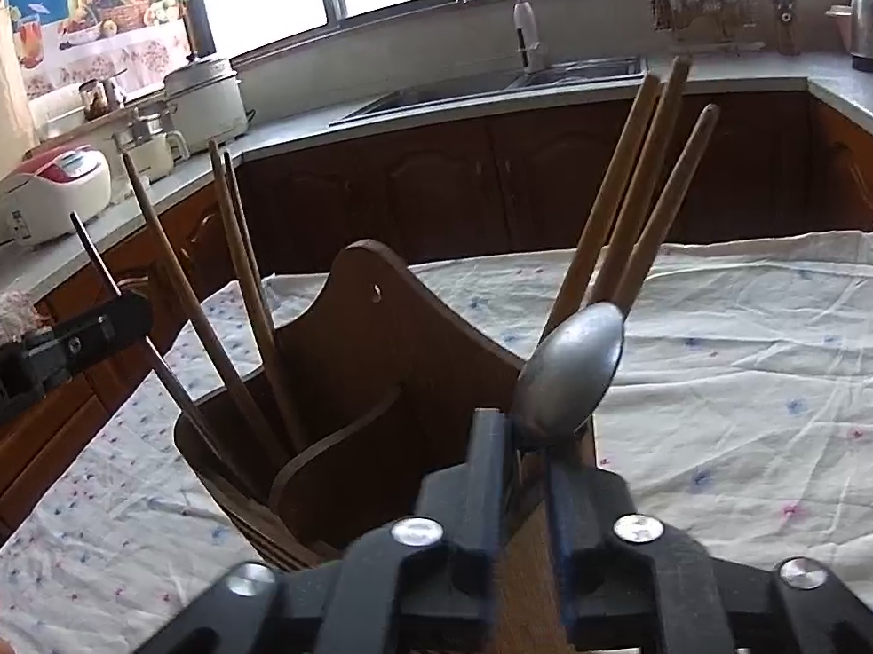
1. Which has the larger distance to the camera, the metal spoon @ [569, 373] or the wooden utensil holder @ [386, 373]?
the wooden utensil holder
